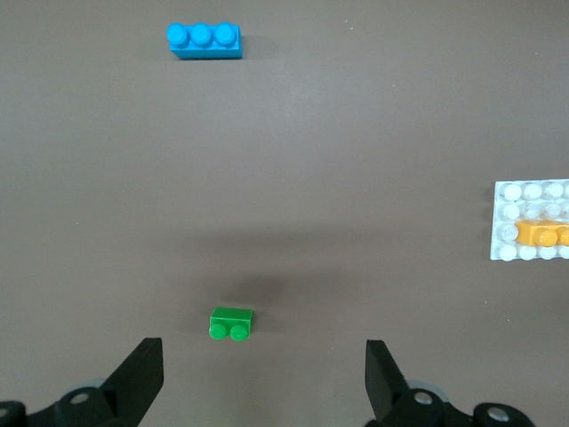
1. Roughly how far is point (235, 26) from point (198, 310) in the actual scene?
43.0 cm
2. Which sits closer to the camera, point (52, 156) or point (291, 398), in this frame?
point (52, 156)
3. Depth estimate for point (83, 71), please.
50.0 cm
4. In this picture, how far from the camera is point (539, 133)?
52.3 cm
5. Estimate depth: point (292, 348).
58.4 cm
